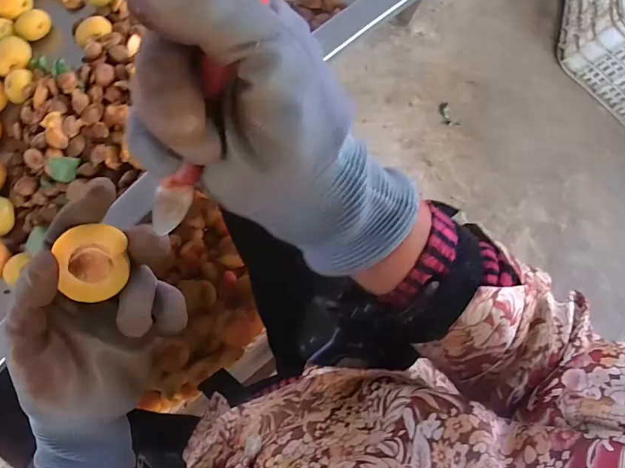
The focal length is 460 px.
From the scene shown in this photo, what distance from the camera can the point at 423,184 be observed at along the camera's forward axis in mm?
848

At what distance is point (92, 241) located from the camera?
0.723 ft

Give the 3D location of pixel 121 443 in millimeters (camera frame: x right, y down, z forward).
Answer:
(-109, 121, 231)

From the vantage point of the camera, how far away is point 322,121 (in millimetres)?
152

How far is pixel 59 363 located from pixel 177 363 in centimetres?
34.3

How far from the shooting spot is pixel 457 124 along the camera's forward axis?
2.812 feet

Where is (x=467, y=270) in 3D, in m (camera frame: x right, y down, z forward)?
(0.071, 0.013, 0.203)

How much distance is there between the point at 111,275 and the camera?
0.221m

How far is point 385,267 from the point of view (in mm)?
201

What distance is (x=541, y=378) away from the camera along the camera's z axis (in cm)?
21.3

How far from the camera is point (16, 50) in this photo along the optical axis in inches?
14.35

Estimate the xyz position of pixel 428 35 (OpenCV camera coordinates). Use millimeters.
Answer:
(260, -414, 876)

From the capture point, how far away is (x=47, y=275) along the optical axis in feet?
0.662

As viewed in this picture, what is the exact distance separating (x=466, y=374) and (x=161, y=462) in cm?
21.4
